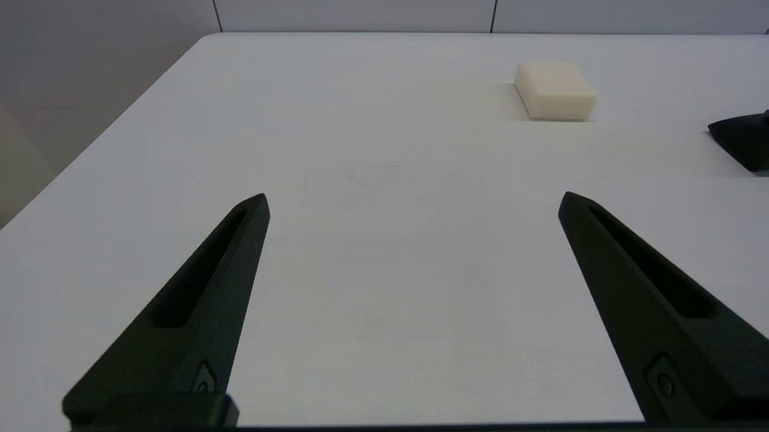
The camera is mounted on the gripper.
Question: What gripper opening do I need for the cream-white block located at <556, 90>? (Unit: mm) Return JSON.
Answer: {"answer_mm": 76}

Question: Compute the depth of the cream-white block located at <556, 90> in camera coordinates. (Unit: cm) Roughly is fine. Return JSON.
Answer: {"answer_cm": 37}

